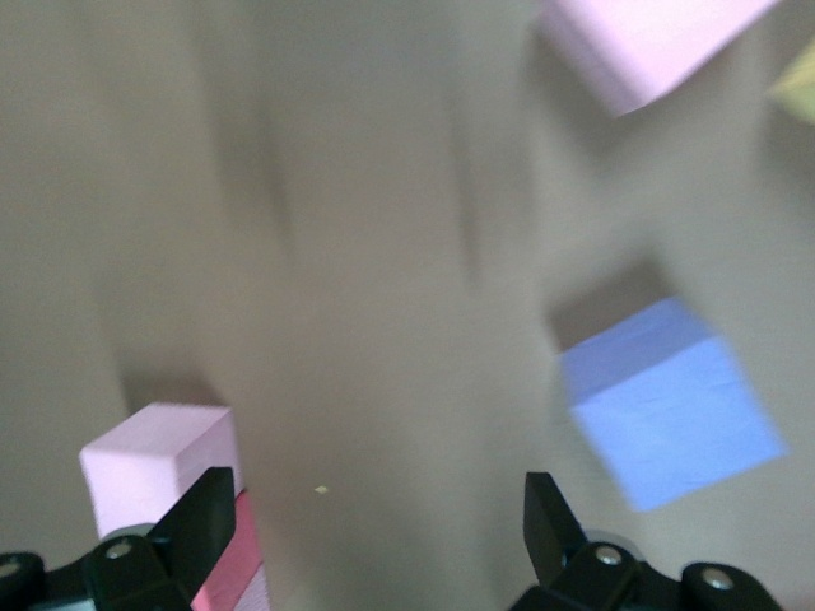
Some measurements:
fingertip-nearest of the pink block at x=140, y=467, the sky-blue block at x=666, y=407 - the sky-blue block
